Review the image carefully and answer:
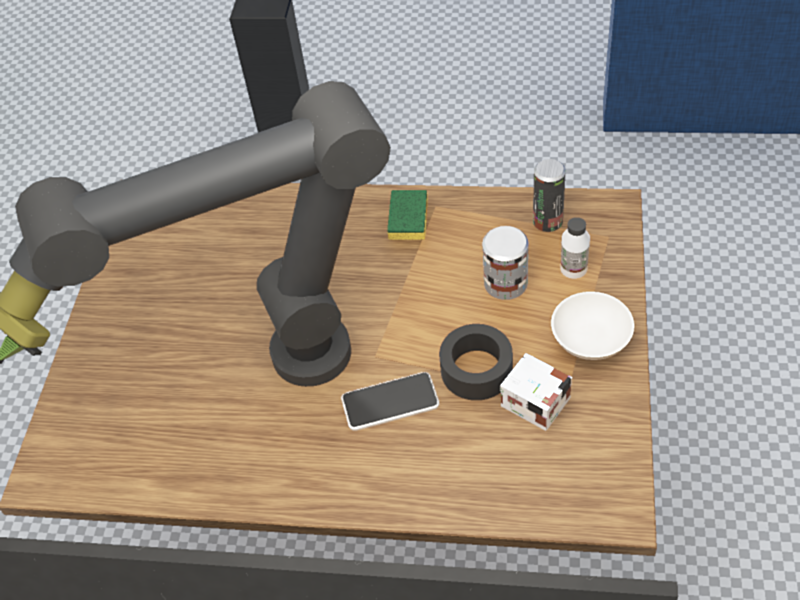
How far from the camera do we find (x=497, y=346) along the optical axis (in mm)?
1674

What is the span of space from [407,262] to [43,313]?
1379 millimetres

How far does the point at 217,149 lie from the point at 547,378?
1.964ft

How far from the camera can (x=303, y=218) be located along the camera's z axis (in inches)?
58.56

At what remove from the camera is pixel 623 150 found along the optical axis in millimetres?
3029

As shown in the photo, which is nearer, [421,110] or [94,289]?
[94,289]

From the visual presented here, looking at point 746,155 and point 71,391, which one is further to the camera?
point 746,155

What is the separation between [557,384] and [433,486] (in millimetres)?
241

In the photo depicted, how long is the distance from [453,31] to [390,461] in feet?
7.02

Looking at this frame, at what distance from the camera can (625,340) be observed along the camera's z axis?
168.1 cm

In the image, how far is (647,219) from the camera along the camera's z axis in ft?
9.38

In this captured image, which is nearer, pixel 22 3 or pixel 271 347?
pixel 271 347

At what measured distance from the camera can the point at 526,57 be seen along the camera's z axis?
331.7 cm

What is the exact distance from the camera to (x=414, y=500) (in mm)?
1566

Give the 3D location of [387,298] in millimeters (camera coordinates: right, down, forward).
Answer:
(-21, -3, 1806)

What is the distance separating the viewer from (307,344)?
5.352ft

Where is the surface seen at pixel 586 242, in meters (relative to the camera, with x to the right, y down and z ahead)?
(0.305, -0.094, 1.739)
